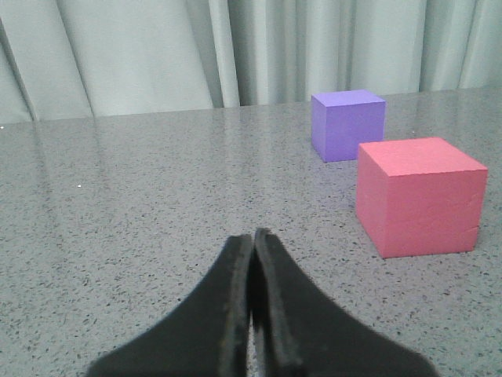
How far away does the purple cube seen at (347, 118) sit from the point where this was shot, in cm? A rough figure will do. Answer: ~38 cm
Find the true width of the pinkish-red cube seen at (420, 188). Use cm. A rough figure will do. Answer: ~8 cm
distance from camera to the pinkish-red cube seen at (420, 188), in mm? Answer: ~231 mm
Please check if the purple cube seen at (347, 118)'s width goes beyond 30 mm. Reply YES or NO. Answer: YES
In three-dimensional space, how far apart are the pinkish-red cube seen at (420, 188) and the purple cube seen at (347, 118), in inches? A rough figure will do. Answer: ~7 in
